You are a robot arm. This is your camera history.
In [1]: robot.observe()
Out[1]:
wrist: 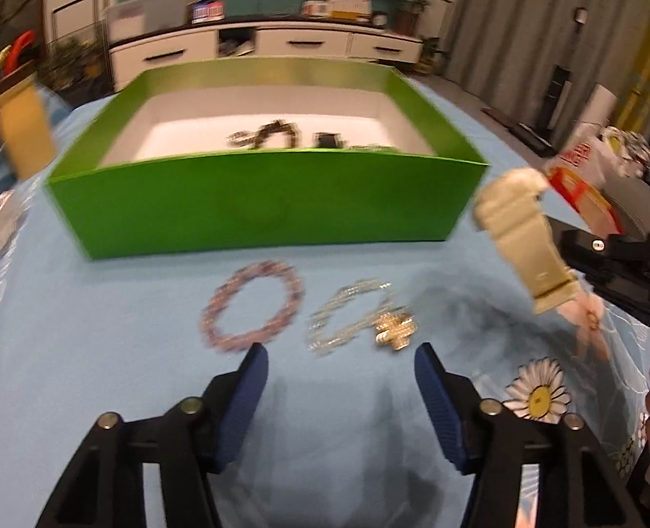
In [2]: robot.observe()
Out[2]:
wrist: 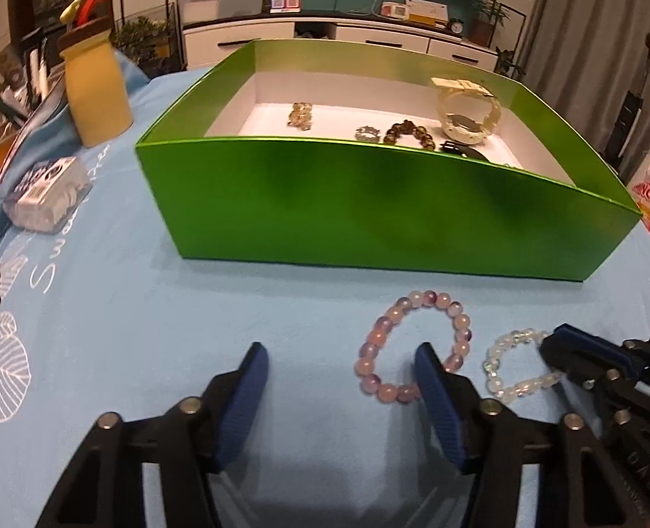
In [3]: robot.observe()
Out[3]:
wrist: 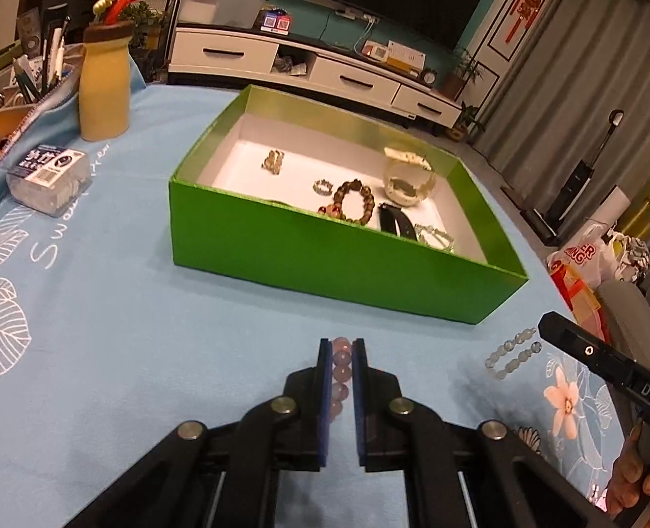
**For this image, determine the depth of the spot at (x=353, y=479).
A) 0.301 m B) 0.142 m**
B) 0.142 m

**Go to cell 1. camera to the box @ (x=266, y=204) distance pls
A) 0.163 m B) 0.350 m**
A) 0.163 m

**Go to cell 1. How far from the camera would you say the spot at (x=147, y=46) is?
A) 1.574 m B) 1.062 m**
B) 1.062 m

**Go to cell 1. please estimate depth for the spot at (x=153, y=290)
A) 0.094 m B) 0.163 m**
B) 0.163 m

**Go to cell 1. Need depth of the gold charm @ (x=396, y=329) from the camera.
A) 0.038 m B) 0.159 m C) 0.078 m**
B) 0.159 m

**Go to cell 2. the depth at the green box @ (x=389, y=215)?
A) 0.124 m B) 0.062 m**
A) 0.124 m

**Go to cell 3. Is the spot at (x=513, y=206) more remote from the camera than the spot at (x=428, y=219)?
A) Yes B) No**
A) Yes

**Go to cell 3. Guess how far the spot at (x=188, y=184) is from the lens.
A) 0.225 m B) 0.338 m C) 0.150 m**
C) 0.150 m

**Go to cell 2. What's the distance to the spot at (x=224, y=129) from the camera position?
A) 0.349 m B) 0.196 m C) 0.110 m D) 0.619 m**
B) 0.196 m

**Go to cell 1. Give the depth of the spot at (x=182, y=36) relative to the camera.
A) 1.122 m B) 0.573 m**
A) 1.122 m

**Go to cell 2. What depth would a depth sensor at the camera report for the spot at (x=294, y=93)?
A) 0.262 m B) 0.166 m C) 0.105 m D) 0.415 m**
A) 0.262 m

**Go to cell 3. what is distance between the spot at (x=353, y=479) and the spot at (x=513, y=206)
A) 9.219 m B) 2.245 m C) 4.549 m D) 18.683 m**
B) 2.245 m

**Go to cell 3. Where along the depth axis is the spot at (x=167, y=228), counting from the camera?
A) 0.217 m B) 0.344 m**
A) 0.217 m

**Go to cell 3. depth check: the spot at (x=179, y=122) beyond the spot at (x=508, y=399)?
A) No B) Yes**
B) Yes

